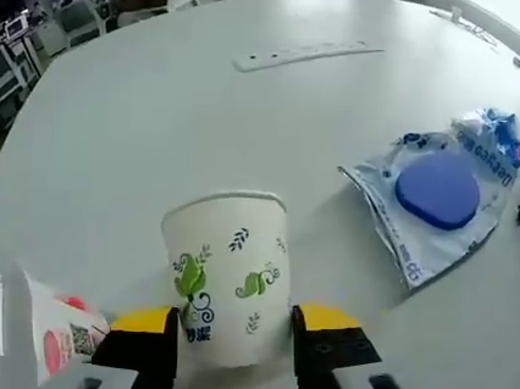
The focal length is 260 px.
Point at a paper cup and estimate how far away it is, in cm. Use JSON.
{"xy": [228, 277], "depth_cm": 10.0}
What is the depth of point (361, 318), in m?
0.135
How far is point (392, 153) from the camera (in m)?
0.200
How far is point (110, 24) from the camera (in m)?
1.763
